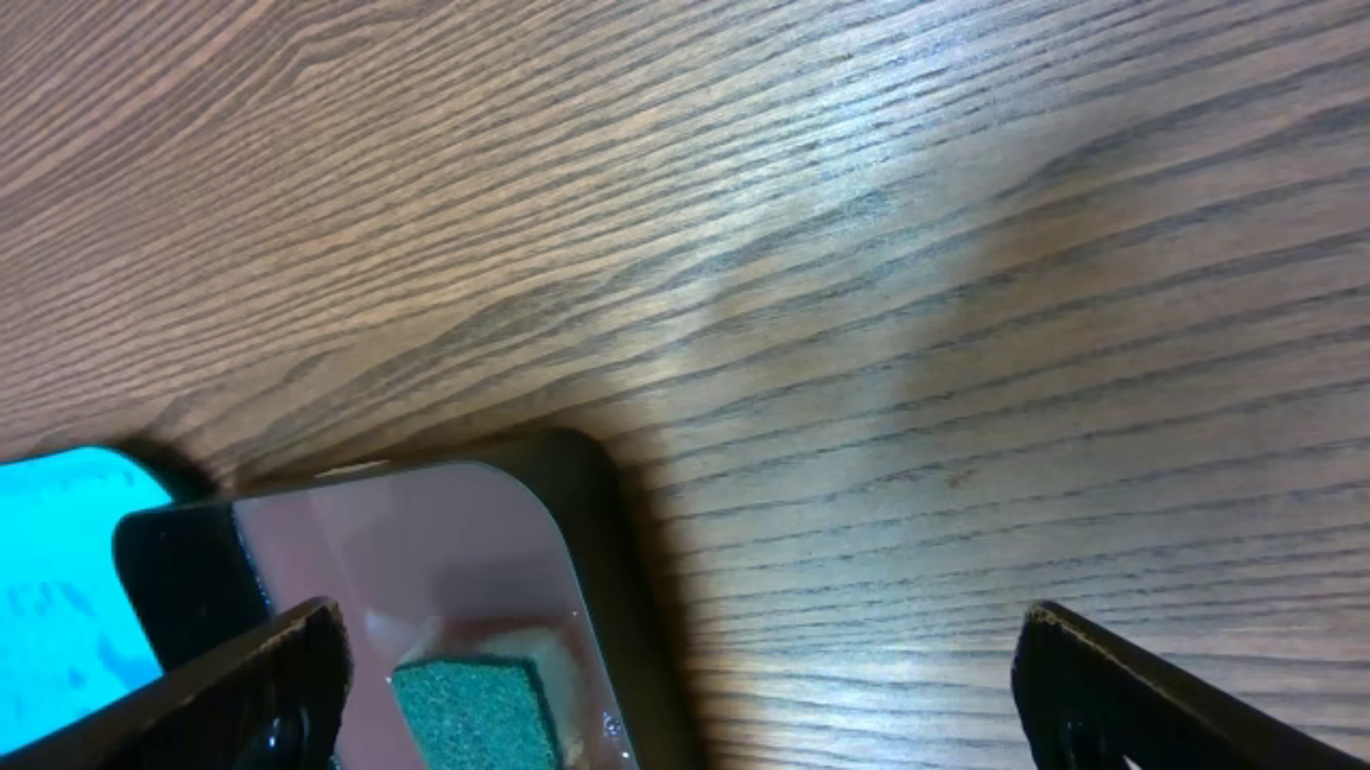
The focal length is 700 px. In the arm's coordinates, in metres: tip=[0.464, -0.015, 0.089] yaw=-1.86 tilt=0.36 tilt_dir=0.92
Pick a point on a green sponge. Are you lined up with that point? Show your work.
Green sponge: at (474, 702)
Going straight down, the gripper lands at: (800, 414)
Gap right in the image ≈ -0.087 m
Gap up in the image ≈ -0.094 m
Image right, in the arm's axes = (cos(yaw), sin(yaw)) = (cos(-1.86), sin(-1.86)) = (-0.285, -0.958)
Image up, in the arm's axes = (-sin(yaw), cos(yaw)) = (0.958, -0.285)
Move = gap right × image right + gap up × image up = -0.087 × (-0.285, -0.958) + (-0.094) × (0.958, -0.285) = (-0.065, 0.110) m
Goal = tip + move = (0.464, -0.015) + (-0.065, 0.110) = (0.399, 0.095) m
Length of the move = √((-0.065)² + 0.110²) = 0.128 m
Lined up (within 0.02 m)? 0.128 ≥ 0.02, so no
